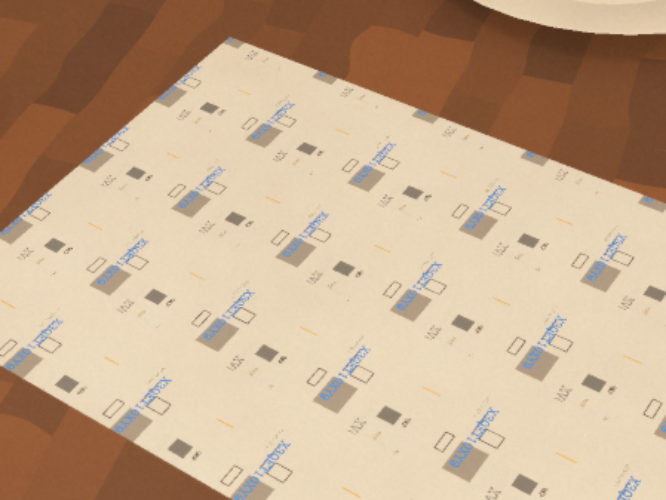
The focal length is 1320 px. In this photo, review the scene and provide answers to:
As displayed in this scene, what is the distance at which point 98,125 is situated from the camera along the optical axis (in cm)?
57.3

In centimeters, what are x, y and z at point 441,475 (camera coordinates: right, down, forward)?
(3.6, 7.5, 44.1)

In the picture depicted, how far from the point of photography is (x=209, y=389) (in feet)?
1.531

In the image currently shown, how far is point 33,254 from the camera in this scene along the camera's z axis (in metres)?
0.515

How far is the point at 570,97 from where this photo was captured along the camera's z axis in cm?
58.5

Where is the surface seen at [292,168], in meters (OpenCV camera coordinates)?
(-0.017, -0.034, 0.552)

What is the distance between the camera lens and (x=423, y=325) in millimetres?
489

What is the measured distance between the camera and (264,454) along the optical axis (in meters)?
0.446

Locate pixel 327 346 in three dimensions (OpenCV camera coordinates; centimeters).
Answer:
(-0.2, 3.5, 48.1)

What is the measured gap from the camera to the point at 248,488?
0.436 m

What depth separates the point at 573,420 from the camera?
45.8cm

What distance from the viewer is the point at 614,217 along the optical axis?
1.740 feet
